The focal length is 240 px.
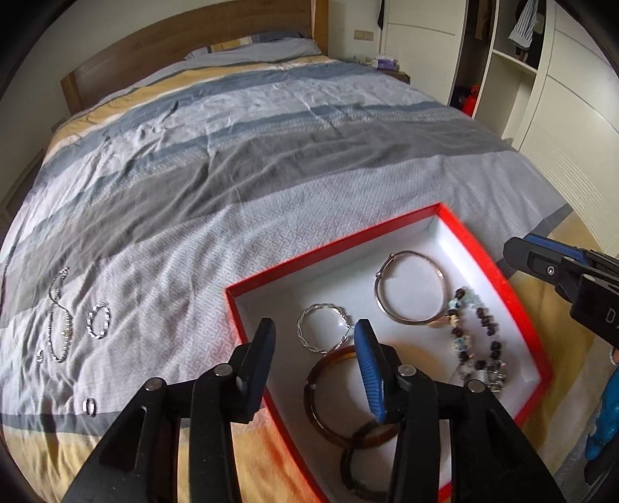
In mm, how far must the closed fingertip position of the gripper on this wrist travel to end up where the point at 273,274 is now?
56

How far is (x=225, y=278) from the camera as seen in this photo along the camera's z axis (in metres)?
0.20

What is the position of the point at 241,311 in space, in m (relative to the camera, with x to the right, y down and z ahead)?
(-0.055, 0.035, 0.168)

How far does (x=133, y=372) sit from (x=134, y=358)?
1.3cm

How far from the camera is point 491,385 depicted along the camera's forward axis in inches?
5.59

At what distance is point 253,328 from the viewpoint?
176 mm

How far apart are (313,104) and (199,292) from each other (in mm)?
472

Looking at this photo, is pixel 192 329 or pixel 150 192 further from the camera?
pixel 150 192

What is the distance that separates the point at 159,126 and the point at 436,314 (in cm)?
70.6

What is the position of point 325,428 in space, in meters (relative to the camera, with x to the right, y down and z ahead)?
(0.007, 0.106, 0.128)

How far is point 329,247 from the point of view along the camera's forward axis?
179mm

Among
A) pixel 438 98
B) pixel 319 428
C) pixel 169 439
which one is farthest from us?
pixel 438 98

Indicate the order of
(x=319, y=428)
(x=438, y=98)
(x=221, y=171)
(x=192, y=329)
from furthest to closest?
(x=438, y=98) → (x=221, y=171) → (x=192, y=329) → (x=319, y=428)

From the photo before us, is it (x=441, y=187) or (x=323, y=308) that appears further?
(x=441, y=187)

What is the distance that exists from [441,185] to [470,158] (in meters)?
0.15

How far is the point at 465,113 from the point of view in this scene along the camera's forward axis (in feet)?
3.49

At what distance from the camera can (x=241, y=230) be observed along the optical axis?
0.775ft

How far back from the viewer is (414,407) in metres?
0.06

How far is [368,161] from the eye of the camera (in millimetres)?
295

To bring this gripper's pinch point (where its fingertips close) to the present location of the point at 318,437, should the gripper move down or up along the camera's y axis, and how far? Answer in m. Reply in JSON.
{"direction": "down", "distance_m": 0.085}

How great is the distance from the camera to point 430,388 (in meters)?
0.07

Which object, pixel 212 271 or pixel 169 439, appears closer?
pixel 169 439

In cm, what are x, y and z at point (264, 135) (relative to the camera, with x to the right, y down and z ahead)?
(-8.5, -21.7, 35.5)

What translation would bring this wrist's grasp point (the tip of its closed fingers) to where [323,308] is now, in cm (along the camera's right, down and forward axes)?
(0.7, 0.1, 5.7)

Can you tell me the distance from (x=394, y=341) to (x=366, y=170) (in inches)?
8.26

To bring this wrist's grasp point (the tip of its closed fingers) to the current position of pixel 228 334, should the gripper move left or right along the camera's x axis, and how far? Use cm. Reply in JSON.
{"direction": "left", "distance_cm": 6.8}

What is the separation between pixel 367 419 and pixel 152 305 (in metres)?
0.21
